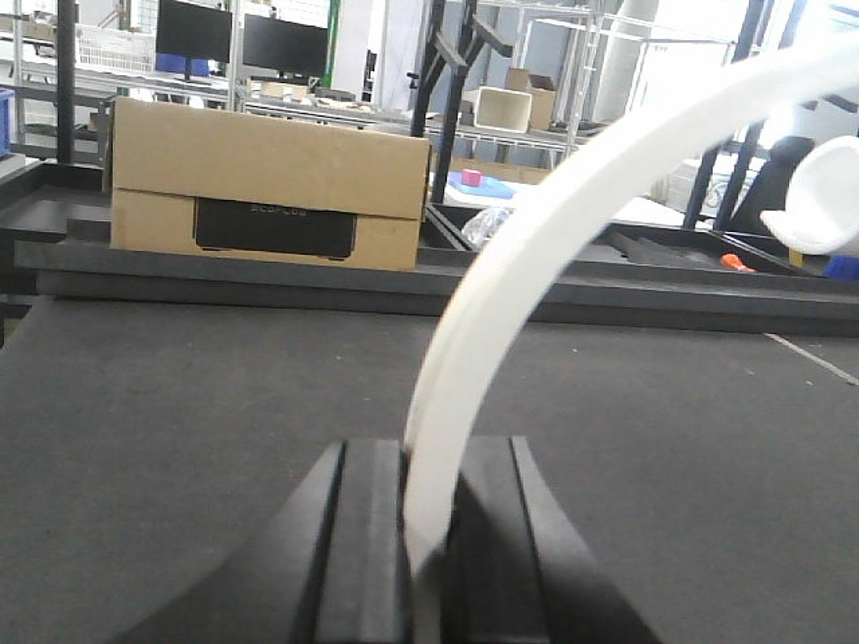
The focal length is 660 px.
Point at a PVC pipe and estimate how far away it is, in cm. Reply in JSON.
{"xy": [537, 227], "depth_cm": 8.9}
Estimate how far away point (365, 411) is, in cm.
79.5
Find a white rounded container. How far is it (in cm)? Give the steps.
Location: (832, 196)
Edges: (809, 154), (809, 254)
Size in pixels = 254 - 154 = 100 px
True size ≈ 30.8 cm
Depth = focal length · true size / size in pixels = 660 · 30.8 / 100 = 203.3 cm
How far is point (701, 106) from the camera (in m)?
0.086
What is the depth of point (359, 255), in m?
1.072
